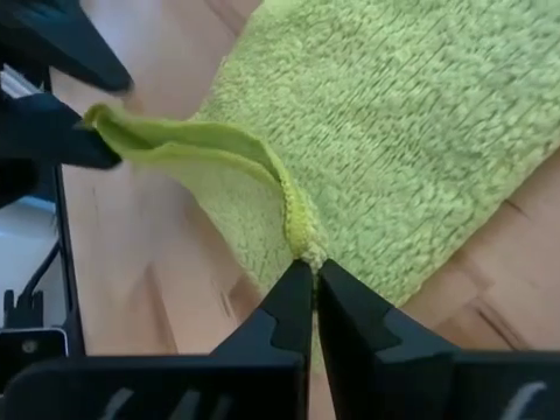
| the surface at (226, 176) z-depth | 175 millimeters |
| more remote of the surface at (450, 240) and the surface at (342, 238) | the surface at (342, 238) |
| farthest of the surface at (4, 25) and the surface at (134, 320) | the surface at (134, 320) |
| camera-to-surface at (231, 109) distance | 183 millimeters |
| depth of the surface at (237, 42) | 193 millimeters |
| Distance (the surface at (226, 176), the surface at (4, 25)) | 100 millimeters |
